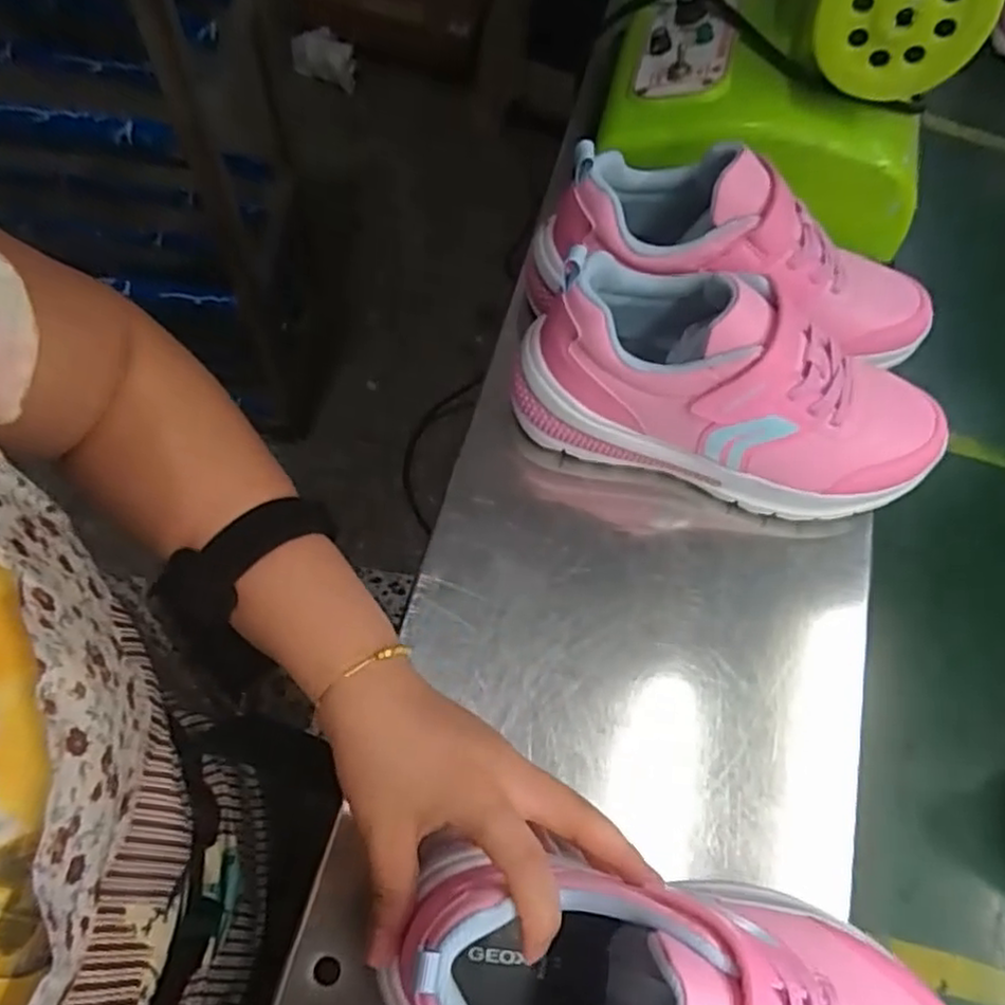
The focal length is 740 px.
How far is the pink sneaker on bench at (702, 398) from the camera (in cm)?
42.8
